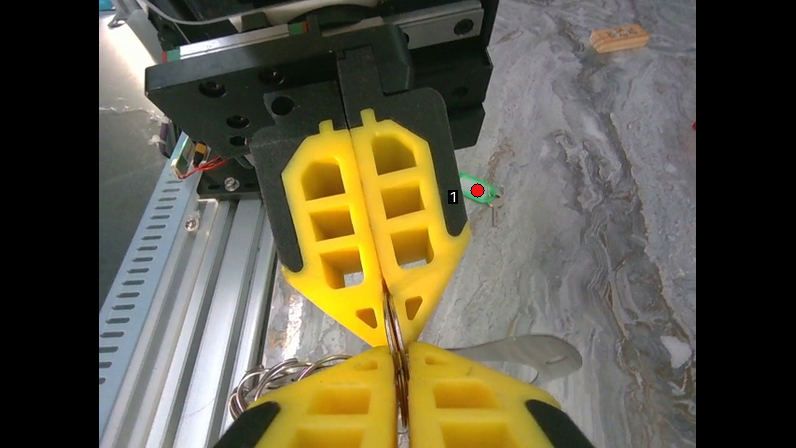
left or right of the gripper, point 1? right
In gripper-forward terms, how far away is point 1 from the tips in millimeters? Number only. 244
